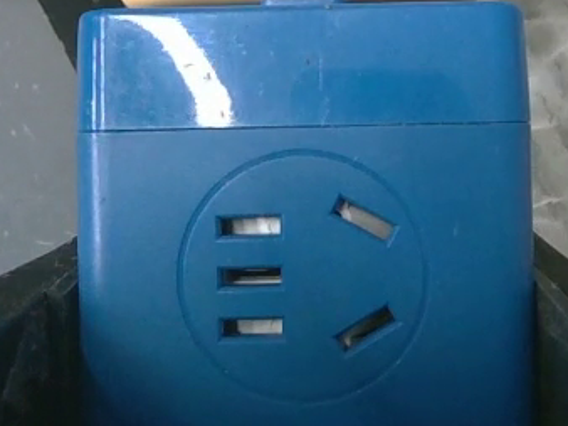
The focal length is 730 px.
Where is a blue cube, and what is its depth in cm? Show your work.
Position in the image: (308, 246)
Endpoints: (79, 237), (529, 227)
Size in pixels = √((529 − 79)² + (237 − 227)²) = 450 px
Physical size ≈ 5.8 cm
Depth = focal length × physical size / size in pixels = 730 × 5.8 / 450 = 9.4 cm
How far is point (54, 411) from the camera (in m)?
0.087
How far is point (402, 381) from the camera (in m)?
0.092
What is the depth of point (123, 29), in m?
0.093
